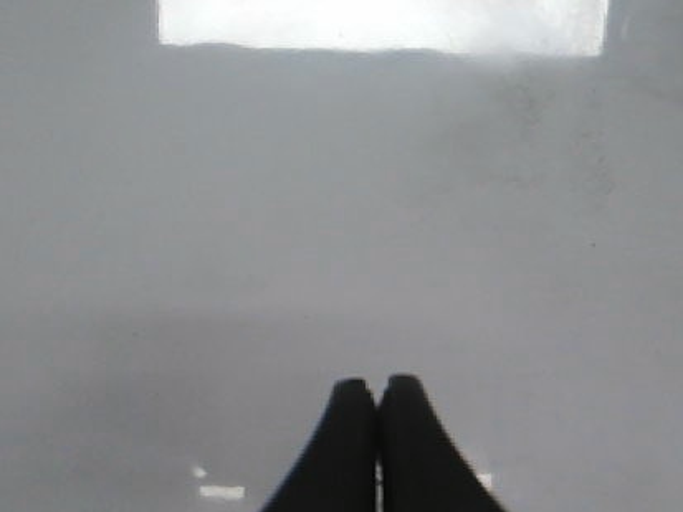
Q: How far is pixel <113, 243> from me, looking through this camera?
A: 20.5 centimetres.
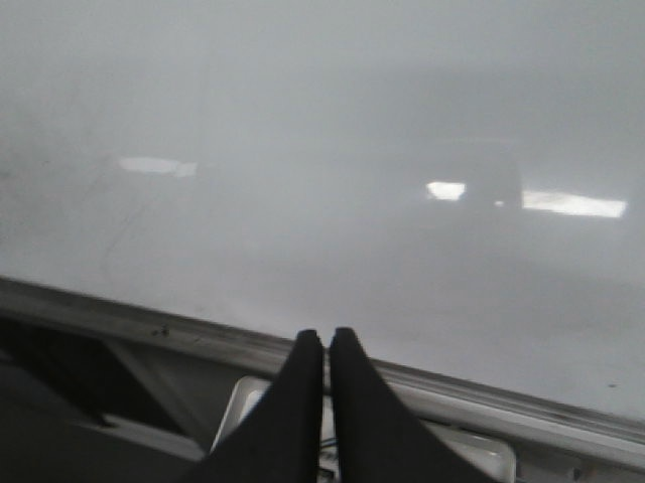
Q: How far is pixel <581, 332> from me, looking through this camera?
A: 19.8 centimetres.
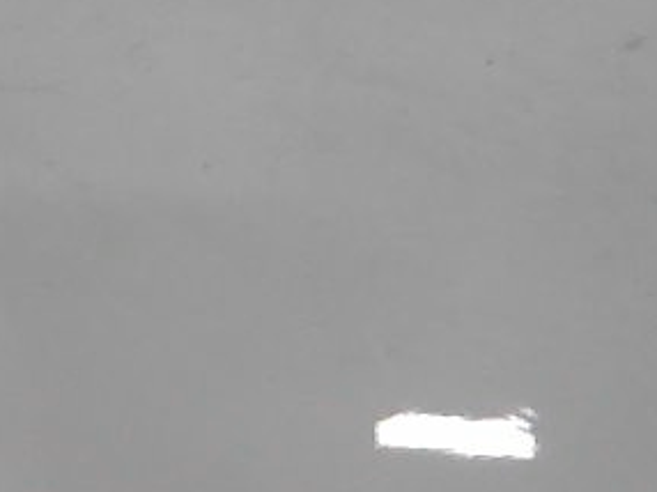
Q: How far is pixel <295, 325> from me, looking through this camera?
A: 17.1 centimetres.
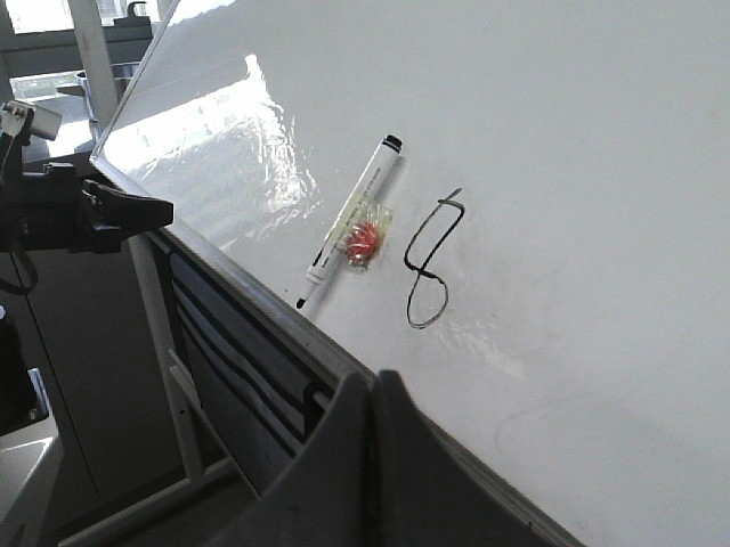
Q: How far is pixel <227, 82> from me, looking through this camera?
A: 64.1 centimetres.
